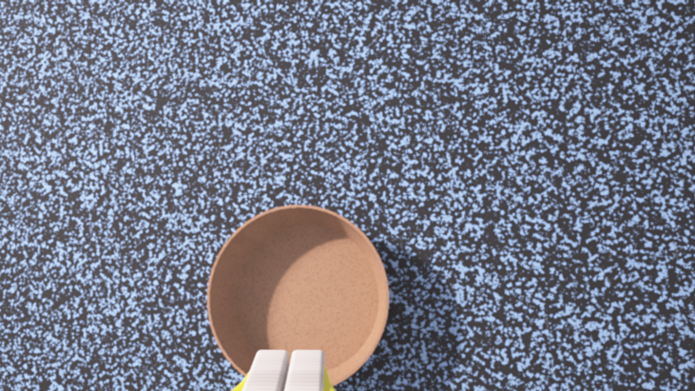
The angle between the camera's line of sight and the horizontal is 76°.
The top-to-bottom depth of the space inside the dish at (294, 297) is 0.9 inches.
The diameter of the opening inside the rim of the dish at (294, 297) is 3.8 inches.
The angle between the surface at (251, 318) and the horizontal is 0°.
